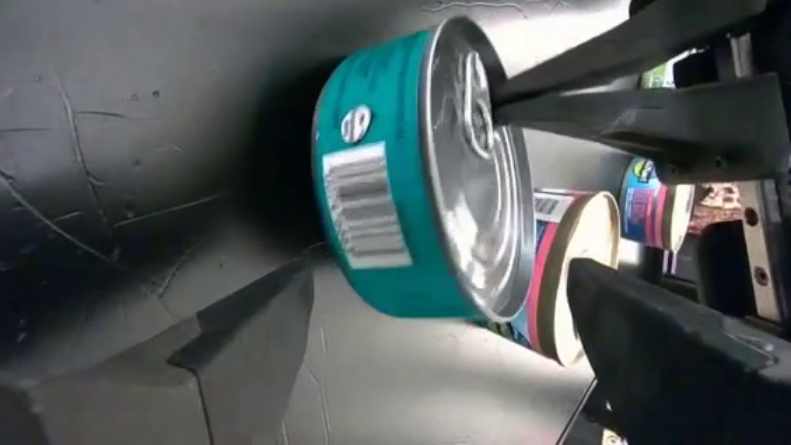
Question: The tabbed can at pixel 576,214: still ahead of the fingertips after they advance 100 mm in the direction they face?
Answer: no

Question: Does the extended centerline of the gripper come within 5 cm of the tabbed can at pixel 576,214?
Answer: no

